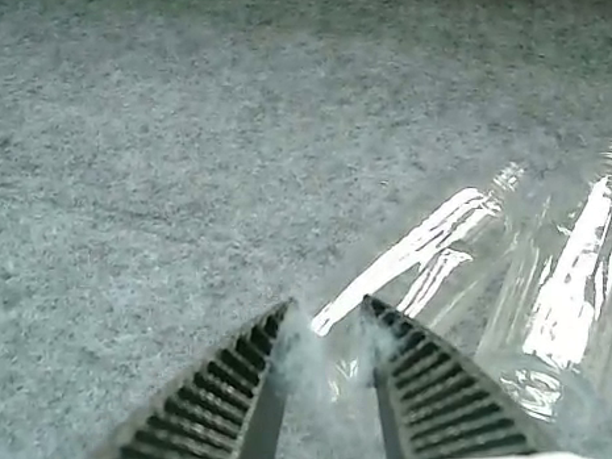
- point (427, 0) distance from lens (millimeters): 331
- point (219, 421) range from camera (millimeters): 97
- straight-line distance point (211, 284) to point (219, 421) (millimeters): 136
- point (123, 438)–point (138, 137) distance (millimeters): 209
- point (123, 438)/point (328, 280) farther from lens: point (328, 280)
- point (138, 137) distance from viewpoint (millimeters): 280
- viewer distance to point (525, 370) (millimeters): 202
